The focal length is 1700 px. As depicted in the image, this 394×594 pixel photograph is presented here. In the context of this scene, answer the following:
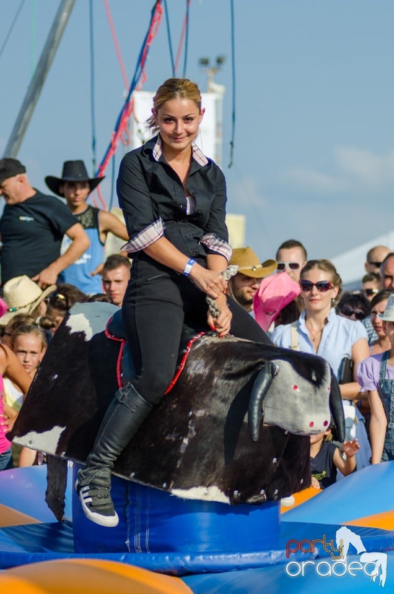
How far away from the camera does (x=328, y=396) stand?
688 centimetres

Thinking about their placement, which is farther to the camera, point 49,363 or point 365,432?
point 365,432

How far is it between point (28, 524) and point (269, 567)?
7.74ft

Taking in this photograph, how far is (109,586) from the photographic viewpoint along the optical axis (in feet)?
19.5

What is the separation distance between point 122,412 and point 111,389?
1.78 feet

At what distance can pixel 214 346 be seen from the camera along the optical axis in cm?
730

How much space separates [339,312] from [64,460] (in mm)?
6650

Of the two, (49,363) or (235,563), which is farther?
(49,363)

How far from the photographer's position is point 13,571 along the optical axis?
631cm

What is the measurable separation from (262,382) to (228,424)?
38 centimetres

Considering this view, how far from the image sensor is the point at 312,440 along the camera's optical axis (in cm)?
1012

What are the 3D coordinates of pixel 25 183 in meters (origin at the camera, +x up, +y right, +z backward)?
(0.93, -1.40, -13.87)

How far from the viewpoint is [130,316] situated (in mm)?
7355

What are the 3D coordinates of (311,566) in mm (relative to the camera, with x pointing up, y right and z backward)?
(-1014, 430, -6383)

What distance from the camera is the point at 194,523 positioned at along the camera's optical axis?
6.99m

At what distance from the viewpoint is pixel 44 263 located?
14062 mm

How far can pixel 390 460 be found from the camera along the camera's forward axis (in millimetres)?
9695

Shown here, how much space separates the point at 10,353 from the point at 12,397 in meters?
1.58

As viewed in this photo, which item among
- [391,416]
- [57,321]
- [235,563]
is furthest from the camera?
[57,321]

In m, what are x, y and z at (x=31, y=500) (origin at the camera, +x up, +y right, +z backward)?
(-1.14, -0.92, -9.46)

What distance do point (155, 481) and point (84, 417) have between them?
749 millimetres

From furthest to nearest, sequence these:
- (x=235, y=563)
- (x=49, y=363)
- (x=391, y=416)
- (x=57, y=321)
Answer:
(x=57, y=321) > (x=391, y=416) > (x=49, y=363) > (x=235, y=563)

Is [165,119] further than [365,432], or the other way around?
[365,432]
